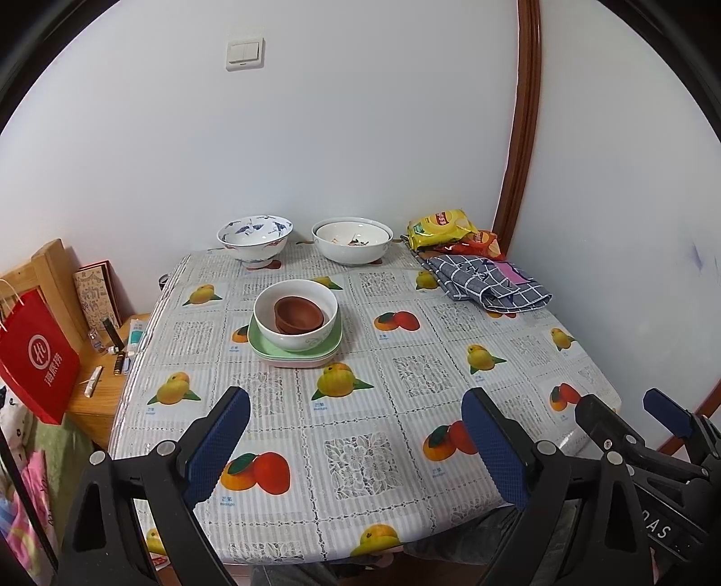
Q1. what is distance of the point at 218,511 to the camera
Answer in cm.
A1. 21.9 cm

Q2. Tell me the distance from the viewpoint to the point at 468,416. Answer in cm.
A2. 10.8 cm

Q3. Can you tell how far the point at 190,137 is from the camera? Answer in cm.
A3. 49.1 cm

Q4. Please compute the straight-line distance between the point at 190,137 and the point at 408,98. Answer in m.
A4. 0.565 m

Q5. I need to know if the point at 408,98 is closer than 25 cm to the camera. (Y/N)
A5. N

